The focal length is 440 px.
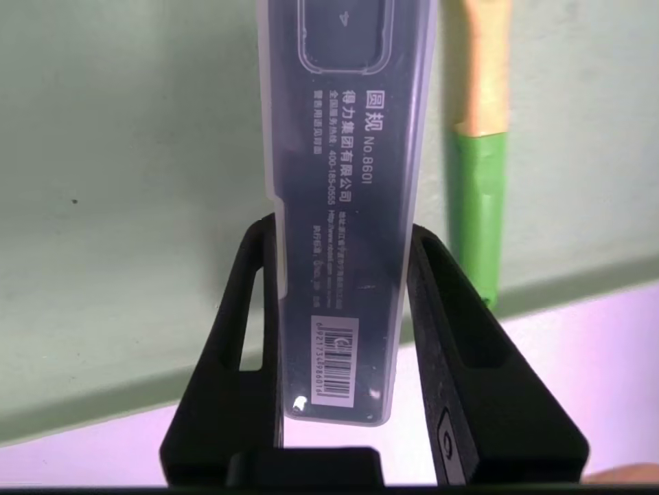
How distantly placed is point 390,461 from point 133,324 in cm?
14.9

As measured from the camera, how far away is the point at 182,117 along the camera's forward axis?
143 millimetres

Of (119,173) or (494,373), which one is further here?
(119,173)

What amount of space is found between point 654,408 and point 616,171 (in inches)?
6.07

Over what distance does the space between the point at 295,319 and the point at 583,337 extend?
15.8 cm

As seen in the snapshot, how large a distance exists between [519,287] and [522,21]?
105 millimetres

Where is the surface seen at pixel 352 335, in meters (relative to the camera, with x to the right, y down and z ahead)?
(0.007, 0.028, 0.143)

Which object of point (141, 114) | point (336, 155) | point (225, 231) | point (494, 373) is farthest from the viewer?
point (225, 231)

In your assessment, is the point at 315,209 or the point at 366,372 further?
the point at 366,372

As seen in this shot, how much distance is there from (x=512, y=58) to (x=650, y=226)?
4.09 inches

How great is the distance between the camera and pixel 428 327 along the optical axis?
109 mm

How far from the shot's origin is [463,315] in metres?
0.11

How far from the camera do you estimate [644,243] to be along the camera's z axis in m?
0.20

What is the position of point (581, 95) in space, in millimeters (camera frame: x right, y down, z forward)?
(93, -56, 168)

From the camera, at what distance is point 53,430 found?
173 mm

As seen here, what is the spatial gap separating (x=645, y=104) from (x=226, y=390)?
0.19 metres

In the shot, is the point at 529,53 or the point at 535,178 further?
the point at 535,178

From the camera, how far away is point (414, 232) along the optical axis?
13.7cm

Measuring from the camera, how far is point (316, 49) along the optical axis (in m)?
0.10

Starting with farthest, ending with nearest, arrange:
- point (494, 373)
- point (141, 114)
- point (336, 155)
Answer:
point (141, 114) > point (336, 155) > point (494, 373)

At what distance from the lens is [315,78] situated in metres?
0.11

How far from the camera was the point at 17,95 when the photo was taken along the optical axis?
131mm

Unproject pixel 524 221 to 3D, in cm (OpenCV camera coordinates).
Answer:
(7.9, -1.0, 18.5)
